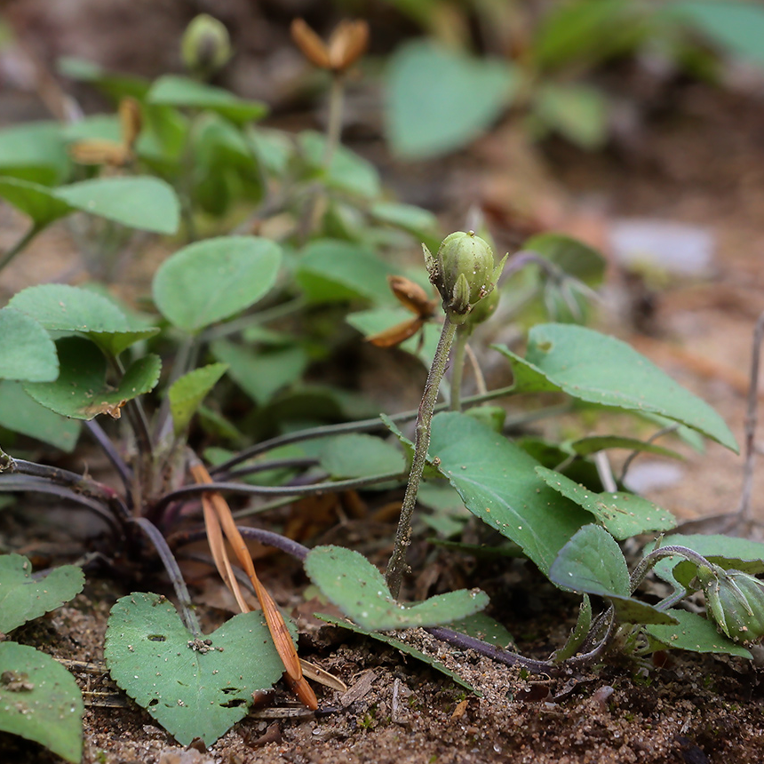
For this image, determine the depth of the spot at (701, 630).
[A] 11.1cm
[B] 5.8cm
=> [A]
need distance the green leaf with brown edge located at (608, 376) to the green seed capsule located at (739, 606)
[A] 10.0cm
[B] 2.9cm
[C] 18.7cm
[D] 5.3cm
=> [B]
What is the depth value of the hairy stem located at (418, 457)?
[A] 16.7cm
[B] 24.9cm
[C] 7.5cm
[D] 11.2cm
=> [D]
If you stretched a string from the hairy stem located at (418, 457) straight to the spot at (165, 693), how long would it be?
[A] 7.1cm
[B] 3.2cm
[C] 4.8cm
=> [B]
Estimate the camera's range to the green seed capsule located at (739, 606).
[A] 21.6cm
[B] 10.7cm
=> [B]
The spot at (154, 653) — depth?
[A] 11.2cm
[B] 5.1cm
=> [A]
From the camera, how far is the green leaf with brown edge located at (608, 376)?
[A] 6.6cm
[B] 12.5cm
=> [B]
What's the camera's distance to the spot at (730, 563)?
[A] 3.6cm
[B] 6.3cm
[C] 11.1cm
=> [C]
